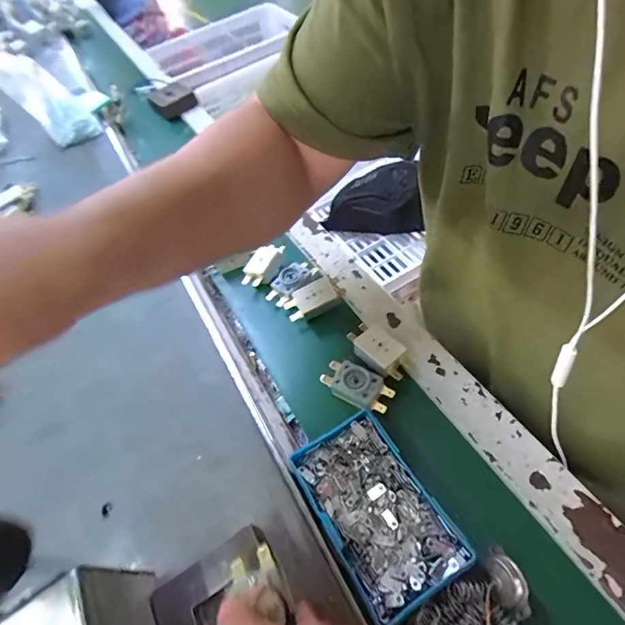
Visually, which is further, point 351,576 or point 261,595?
point 351,576

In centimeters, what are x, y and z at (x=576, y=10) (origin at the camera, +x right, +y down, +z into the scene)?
(11.9, -13.7, 17.6)

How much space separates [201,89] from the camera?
3.381 ft

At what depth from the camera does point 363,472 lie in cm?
27.9

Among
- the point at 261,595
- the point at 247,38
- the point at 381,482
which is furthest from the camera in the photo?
the point at 247,38

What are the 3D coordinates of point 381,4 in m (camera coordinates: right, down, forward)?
(0.038, -0.169, 0.214)

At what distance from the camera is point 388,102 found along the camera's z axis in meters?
0.247

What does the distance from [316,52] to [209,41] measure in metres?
1.512

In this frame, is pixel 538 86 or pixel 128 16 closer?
pixel 538 86

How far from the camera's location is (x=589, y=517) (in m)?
0.251

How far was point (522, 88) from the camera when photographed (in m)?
0.208

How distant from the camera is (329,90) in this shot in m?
0.245

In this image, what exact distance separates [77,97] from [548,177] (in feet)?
2.729

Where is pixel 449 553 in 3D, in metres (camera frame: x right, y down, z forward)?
(0.084, 0.148, 0.239)

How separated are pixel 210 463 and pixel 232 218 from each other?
17.6cm

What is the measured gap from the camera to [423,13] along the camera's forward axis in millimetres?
212

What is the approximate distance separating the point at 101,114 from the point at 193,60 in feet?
3.090

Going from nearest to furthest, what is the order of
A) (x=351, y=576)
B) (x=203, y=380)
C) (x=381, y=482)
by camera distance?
(x=351, y=576), (x=381, y=482), (x=203, y=380)

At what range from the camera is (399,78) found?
0.782 feet

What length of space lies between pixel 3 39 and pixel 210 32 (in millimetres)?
674

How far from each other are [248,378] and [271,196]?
0.537 ft

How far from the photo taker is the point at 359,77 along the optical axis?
0.239 metres
